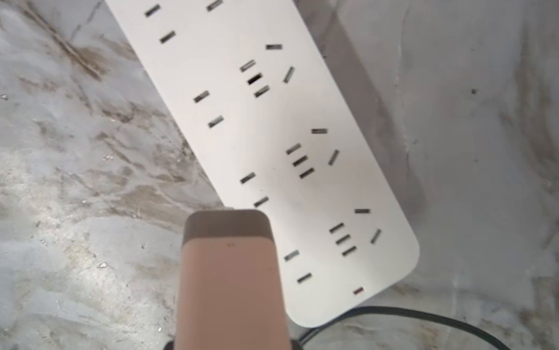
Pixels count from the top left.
Question: Can you measure the white power strip near (226, 68) to the pink charger near (230, 299)?
Answer: I get 4.3 in.

Question: what is distance of the white power strip near (226, 68) to the camera
Answer: Depth: 6.2 in.

Question: Need depth of the point at (160, 78) from the camera.
Answer: Maybe 6.0 in.

Question: Camera distance of the point at (104, 40)?
Answer: I'd say 6.8 in.

